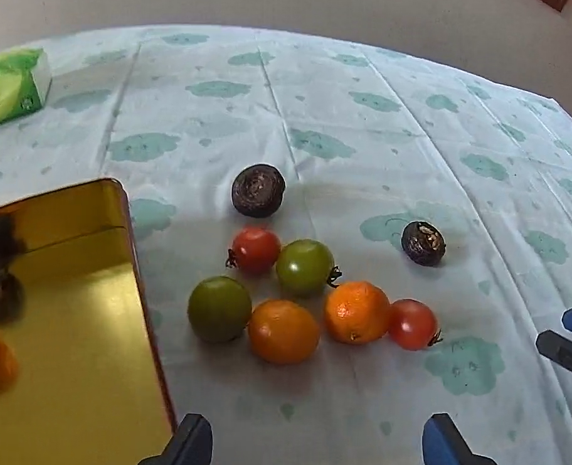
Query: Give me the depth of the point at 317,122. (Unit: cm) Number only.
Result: 39.9
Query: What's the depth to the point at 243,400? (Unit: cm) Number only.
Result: 19.7
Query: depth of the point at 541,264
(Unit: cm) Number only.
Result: 32.1
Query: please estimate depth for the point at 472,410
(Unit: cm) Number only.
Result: 20.9
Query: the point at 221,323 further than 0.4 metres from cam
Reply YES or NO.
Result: NO.
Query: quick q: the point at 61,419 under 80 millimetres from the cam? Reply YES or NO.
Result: NO.
